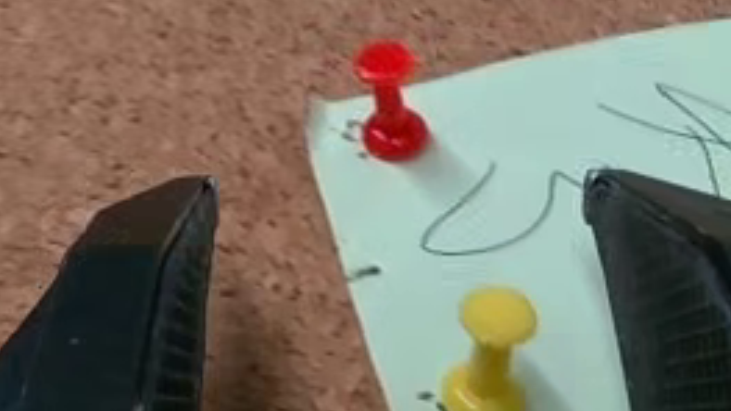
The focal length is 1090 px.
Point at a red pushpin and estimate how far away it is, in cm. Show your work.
Pixel: (398, 137)
Edge pixels: (385, 41), (398, 160)
Apparent size = sqrt((398 - 385)**2 + (160 - 41)**2) = 120 px
True size ~ 1.4 cm
Distance from the camera = focal length * true size / apparent size = 1090 * 1.4 / 120 = 12.7 cm
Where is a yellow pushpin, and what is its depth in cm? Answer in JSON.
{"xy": [479, 390], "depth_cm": 10.0}
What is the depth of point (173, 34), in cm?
14.4
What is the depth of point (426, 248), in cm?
11.6
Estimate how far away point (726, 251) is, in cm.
8.6
